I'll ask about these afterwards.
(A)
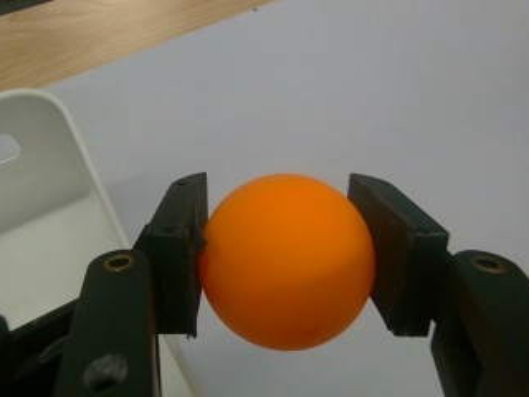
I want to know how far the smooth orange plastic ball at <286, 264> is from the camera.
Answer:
8.0 centimeters
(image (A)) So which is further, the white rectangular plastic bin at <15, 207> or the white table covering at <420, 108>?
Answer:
The white table covering
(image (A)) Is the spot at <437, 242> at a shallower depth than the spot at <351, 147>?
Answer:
Yes
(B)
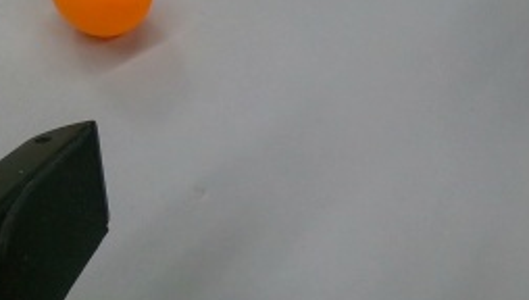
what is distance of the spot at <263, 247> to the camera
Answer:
16.7 centimeters
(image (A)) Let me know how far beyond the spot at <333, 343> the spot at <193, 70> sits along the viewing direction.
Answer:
5.7 centimeters
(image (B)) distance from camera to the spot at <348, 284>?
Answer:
16.7 centimeters
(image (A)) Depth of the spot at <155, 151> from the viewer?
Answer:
26.1 centimeters
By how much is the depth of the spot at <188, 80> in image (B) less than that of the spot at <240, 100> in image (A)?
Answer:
9.4 centimeters
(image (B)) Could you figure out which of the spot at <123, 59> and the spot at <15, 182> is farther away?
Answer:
The spot at <123, 59>
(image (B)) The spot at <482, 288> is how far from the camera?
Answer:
17.7 centimeters
